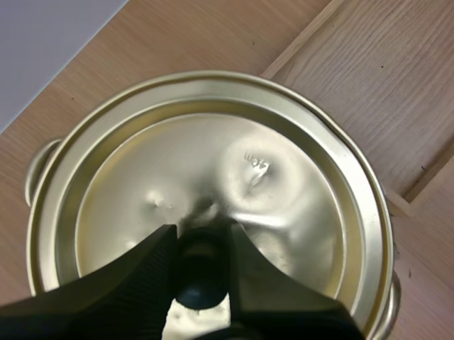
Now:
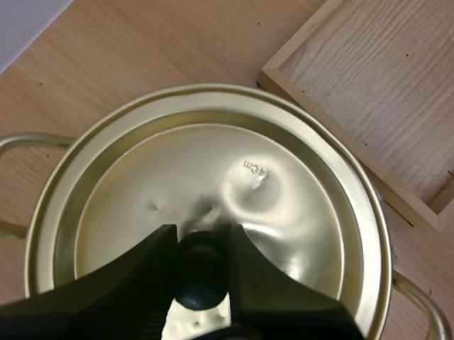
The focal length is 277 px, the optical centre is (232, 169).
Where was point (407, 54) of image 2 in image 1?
[382, 66]
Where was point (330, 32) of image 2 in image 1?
[315, 49]
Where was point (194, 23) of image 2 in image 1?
[198, 45]
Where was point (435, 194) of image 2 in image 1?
[410, 186]
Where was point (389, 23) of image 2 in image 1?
[365, 40]
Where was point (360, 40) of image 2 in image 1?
[341, 55]
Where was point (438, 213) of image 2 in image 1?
[410, 202]
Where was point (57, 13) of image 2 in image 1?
[86, 41]
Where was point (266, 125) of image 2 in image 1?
moved
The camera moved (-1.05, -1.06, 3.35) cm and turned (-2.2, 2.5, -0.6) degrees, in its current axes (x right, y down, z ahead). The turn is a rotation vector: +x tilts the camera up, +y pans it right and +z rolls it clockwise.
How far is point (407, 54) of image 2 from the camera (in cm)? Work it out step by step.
Match in image 1: (382, 66)
Lens distortion: small
Corrected for the turn = (382, 66) rotated by (2.2, -2.5, 0.6) degrees = (370, 58)
Parallax in x = 370 - 407 = -37 px
Pixels from centre = 370 - 232 = 138 px
Depth = (focal length * move right - pixels from centre * move ahead) / parallax = (277 * (-1.05) - 138 * 3.35) / (-37) = (-290.85 - 462.3) / (-37) = -753.15 / (-37) = 20.4 cm
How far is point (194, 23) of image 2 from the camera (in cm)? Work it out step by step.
Match in image 1: (198, 45)
Lens distortion: small
Corrected for the turn = (198, 45) rotated by (2.2, -2.5, 0.6) degrees = (186, 31)
Parallax in x = 186 - 194 = -8 px, too small to triangulate
Depth ~ 21.0 cm
